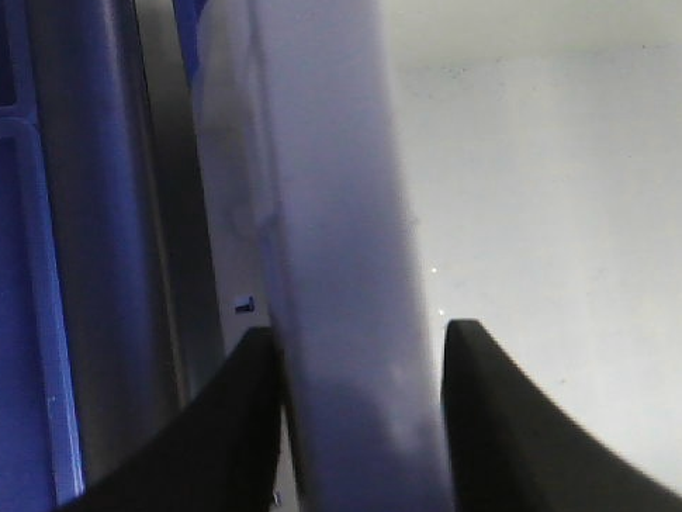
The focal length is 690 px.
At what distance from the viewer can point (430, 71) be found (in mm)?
295

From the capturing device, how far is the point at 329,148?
8.5 cm

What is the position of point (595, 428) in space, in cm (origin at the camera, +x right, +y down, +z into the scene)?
(10.6, 7.1, 29.4)

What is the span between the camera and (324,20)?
0.083m

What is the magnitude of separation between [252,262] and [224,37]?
12.7 cm

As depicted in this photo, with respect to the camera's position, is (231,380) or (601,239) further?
(601,239)

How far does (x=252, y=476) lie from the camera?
2.96 inches

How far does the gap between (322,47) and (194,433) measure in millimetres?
49

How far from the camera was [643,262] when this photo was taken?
319mm

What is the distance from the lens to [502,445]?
0.080 metres

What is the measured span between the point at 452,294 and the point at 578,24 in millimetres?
124

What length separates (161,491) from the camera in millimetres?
73

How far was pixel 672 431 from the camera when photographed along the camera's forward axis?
312 mm

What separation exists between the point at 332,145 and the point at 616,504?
0.161ft

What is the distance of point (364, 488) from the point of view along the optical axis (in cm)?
8.3

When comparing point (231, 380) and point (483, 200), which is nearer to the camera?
point (231, 380)

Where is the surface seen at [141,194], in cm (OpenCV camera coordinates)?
(-7.1, -2.2, 24.8)

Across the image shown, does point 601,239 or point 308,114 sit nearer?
point 308,114

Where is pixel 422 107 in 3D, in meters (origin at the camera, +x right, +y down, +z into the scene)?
(0.035, -0.064, 0.292)

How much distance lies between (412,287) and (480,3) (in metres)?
0.188

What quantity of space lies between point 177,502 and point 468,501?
0.093 ft
